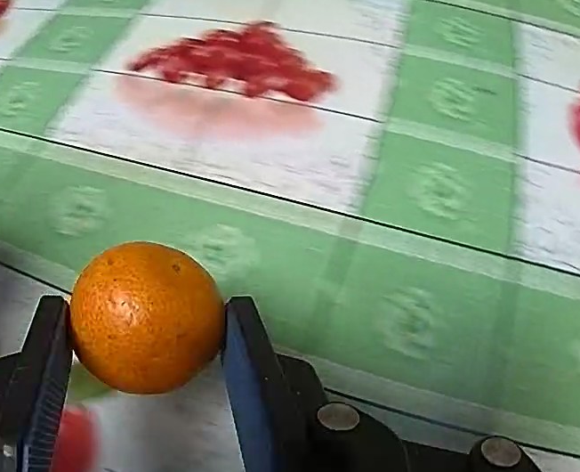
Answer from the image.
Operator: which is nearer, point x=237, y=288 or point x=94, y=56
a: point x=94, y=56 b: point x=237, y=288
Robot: b
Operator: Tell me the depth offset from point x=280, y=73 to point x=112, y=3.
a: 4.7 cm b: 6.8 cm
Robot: a
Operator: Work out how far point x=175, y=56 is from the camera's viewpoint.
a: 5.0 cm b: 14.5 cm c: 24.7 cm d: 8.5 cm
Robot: c
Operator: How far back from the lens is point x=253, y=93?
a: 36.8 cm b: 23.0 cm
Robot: b
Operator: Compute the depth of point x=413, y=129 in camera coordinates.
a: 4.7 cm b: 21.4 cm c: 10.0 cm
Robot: b
